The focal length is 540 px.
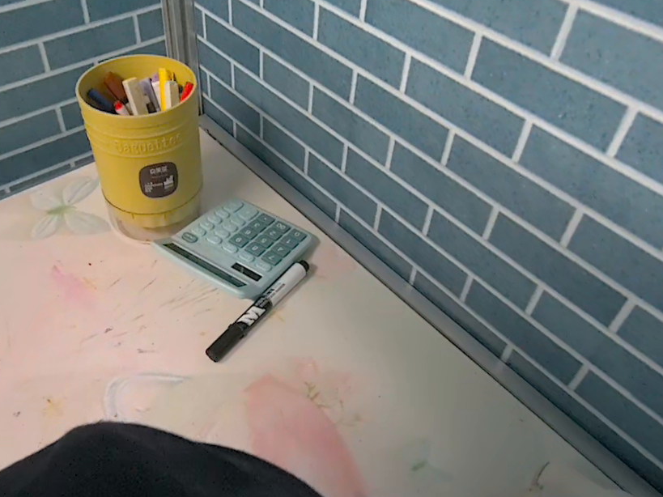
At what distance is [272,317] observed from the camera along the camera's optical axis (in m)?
0.560

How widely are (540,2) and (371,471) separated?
35.7 centimetres

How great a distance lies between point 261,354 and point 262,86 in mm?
321

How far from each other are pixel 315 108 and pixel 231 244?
172mm

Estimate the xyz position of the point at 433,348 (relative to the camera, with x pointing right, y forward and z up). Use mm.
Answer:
(100, 559, -95)

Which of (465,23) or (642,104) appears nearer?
(642,104)

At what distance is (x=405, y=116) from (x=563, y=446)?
31.1cm

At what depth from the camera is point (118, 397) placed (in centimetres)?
47.1

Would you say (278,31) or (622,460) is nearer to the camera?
(622,460)

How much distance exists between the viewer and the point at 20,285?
542 millimetres

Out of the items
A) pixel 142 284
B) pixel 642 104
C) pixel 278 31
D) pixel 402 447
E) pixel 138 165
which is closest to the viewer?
pixel 642 104

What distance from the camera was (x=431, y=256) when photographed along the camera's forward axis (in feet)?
1.891

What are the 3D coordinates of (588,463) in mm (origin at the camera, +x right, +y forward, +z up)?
(221, 495, -175)

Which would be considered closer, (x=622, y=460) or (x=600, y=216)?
(x=600, y=216)

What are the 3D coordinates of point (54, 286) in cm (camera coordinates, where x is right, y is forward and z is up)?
(-29.2, 54.6, -3.9)

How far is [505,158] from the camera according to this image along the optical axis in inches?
18.34

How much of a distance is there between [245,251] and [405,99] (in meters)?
0.220

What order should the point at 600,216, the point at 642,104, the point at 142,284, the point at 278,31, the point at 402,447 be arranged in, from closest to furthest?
the point at 642,104 < the point at 600,216 < the point at 402,447 < the point at 142,284 < the point at 278,31

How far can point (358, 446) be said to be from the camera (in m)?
0.477

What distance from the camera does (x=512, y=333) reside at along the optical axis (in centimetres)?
54.0

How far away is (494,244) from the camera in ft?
1.678

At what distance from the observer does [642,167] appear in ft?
1.293

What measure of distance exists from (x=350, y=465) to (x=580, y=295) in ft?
0.761
